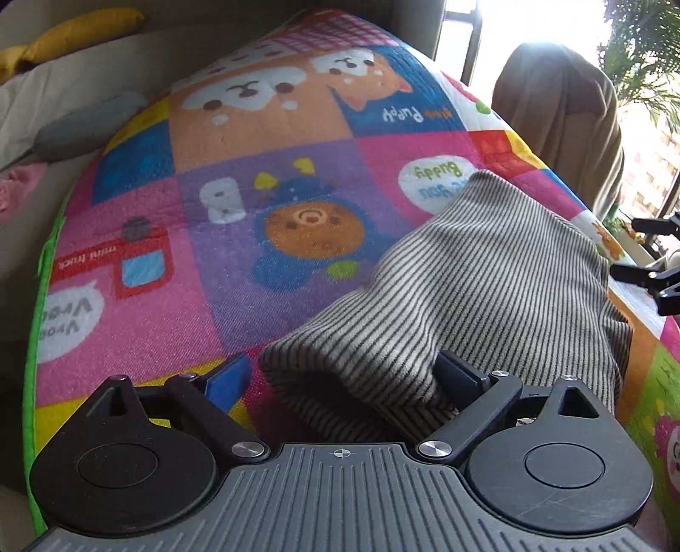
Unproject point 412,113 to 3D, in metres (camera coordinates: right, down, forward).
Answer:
(0.095, -0.221, 0.378)

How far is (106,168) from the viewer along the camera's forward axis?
0.856 ft

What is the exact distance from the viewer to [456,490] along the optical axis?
4.8 cm

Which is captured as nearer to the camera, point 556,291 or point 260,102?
point 556,291

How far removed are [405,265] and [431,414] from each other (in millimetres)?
90

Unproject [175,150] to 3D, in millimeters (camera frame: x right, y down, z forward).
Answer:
(-167, -130, 273)

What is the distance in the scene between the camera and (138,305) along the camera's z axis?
184mm

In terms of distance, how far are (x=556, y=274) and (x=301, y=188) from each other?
0.791ft

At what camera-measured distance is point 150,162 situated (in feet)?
0.866

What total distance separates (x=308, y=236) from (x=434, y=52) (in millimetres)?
617

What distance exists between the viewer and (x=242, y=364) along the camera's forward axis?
0.127 m

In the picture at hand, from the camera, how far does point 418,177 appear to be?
35.3 centimetres

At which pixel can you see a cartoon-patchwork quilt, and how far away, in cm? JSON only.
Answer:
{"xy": [298, 178], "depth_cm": 30.0}

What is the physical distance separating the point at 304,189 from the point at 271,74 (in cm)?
18.7

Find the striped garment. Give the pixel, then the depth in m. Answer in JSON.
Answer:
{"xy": [476, 297], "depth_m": 0.180}

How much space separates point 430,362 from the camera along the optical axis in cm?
13.4

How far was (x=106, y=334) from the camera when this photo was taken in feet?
0.531

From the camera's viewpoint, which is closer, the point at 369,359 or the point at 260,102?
the point at 369,359

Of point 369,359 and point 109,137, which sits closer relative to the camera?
point 369,359
